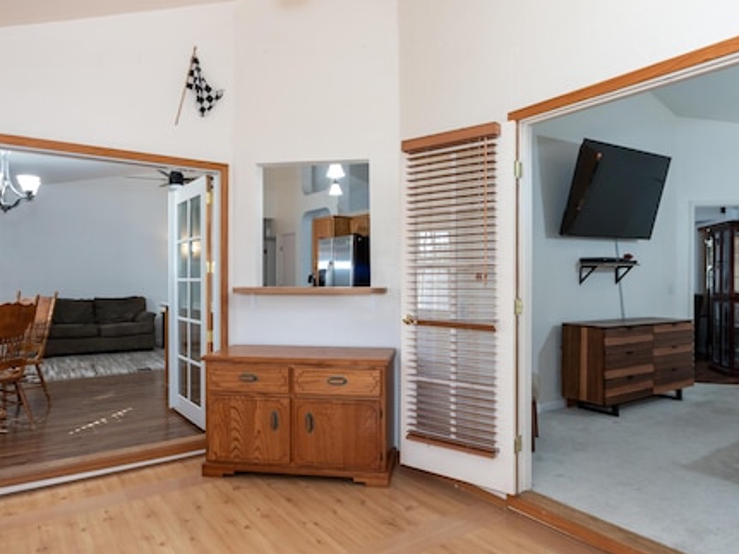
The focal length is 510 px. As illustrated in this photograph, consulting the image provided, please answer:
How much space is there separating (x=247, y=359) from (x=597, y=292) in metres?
3.62

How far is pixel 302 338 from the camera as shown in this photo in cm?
353

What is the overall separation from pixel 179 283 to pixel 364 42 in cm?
244

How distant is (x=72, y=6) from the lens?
2.91 m

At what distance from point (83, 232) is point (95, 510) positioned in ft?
24.1

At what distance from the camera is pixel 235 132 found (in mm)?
3601

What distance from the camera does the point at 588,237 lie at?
4873 mm

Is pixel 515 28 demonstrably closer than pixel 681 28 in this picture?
No

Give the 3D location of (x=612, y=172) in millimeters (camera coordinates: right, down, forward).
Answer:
(2216, -954, 4582)

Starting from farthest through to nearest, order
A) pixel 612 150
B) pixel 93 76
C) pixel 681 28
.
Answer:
pixel 612 150, pixel 93 76, pixel 681 28

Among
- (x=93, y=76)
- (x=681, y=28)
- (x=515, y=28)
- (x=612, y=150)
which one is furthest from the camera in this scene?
(x=612, y=150)

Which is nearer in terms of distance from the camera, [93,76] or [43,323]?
[93,76]

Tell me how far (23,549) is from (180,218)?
263cm

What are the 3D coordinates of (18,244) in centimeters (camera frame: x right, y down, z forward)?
(-579, -54, 833)

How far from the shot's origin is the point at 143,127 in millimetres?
3300

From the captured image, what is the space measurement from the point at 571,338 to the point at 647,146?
2.41 meters

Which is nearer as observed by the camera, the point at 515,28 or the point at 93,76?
the point at 515,28

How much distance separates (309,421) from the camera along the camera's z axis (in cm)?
302

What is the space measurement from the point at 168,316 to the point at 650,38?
407cm

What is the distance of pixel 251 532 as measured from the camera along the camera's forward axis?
248 centimetres

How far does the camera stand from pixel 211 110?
3.53 m

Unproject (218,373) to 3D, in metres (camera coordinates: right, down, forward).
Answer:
(-0.93, 0.59, 3.12)

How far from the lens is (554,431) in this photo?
3.97 m
